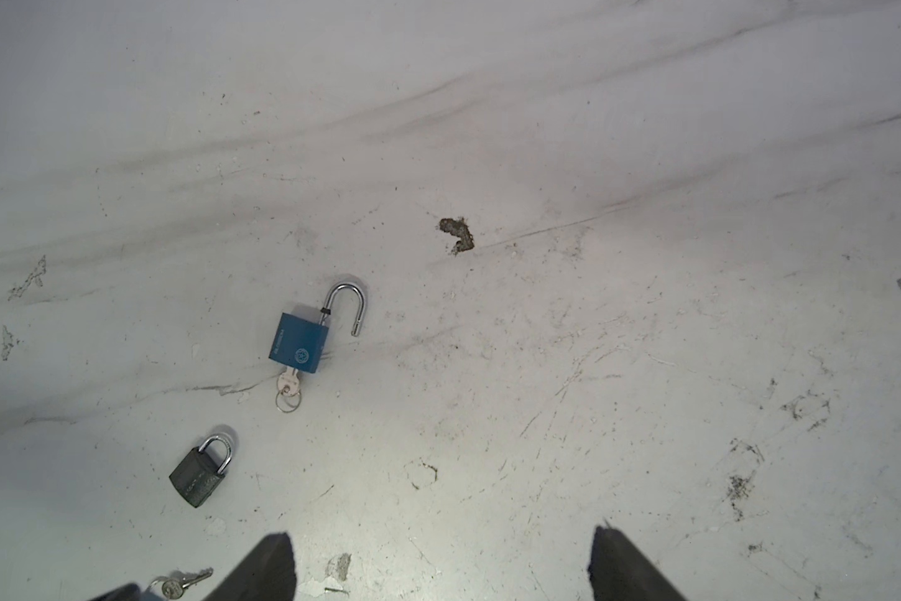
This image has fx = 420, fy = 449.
Q: Say right or left: which way should the loose key move to be centred horizontally in this photo?
A: Right.
Q: Regarding the picture, is the loose key down or up from the grey padlock?
A: Down.
Q: Can you say whether moving the gripper left would take it toward the grey padlock? Write 1 for yes and 0 for no.
A: 1
